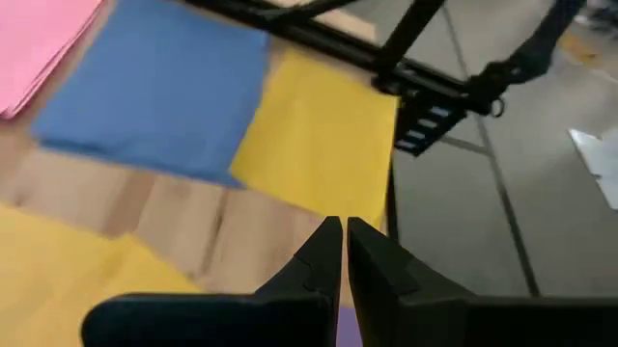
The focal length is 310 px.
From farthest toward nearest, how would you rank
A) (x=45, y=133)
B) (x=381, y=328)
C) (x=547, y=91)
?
(x=547, y=91) > (x=45, y=133) > (x=381, y=328)

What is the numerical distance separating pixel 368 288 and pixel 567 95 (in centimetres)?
387.6

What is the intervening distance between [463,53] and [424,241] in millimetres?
1790

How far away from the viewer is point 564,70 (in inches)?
128.82

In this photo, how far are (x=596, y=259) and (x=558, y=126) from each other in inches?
47.57

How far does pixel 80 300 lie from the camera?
29.0cm

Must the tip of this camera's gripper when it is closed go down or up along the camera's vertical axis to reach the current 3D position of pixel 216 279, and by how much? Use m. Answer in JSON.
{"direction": "down", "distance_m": 0.094}

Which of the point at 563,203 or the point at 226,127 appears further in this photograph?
the point at 563,203

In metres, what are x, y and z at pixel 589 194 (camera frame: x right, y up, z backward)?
(2.028, -0.133, -2.252)

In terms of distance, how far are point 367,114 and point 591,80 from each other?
4194 millimetres

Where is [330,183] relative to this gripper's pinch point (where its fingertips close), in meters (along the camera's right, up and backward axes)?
(0.019, 0.008, -0.354)

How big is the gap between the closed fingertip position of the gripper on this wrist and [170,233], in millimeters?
296

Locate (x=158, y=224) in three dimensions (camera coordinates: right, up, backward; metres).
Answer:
(-0.171, -0.054, -0.349)

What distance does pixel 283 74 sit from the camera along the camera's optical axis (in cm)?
54.2

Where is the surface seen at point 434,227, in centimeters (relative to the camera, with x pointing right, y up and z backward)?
(61.6, -26.1, -156.4)

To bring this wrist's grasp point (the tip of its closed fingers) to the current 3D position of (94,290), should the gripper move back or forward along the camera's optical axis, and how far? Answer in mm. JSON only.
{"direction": "forward", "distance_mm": 188}

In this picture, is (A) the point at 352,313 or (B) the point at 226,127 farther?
(B) the point at 226,127

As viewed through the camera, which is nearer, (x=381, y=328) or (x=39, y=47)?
(x=381, y=328)

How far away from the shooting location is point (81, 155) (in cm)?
35.5

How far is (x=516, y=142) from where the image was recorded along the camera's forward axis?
2246 mm

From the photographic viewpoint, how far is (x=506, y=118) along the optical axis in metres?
2.368

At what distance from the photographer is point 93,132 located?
1.220 feet

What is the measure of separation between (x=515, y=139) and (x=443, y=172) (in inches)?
35.10

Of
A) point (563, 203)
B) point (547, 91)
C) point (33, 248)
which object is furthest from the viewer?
point (547, 91)

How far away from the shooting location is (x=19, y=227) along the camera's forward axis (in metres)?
0.301

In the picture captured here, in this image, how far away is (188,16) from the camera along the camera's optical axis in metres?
0.526

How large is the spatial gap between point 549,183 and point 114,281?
260.3cm
